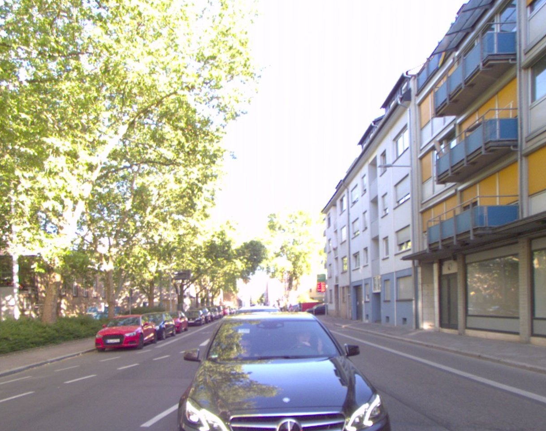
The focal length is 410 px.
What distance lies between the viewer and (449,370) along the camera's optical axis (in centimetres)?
984

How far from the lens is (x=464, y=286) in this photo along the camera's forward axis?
56.3 ft

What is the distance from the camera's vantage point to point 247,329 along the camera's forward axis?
5.07 meters

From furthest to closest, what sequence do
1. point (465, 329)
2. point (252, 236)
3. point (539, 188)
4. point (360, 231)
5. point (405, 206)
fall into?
point (252, 236) > point (360, 231) > point (405, 206) > point (465, 329) > point (539, 188)

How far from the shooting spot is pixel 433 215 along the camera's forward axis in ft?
67.7

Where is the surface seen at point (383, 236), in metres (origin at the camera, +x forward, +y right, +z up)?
(27.94, 7.23, -1.56)

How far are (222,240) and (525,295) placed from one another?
87.2 feet

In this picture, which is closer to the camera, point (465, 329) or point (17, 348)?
point (17, 348)

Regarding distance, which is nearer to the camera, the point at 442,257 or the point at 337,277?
the point at 442,257

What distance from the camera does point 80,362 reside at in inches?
509

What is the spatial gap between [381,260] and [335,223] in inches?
652

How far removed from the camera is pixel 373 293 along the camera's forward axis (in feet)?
98.5

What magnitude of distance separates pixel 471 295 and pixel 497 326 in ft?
7.72

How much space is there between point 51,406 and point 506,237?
1393cm

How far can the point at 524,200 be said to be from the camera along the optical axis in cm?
1384

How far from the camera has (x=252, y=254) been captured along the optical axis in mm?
54560

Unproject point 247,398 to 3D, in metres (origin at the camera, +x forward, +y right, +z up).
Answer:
(3.30, -0.22, -1.59)

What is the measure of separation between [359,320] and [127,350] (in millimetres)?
23403

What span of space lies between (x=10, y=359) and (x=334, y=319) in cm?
3005

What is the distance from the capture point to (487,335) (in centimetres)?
1516

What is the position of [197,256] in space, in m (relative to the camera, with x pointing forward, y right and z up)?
(38.26, -7.24, -3.92)

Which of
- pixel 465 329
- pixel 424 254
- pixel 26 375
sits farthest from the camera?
pixel 424 254

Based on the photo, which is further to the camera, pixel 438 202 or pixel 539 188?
pixel 438 202
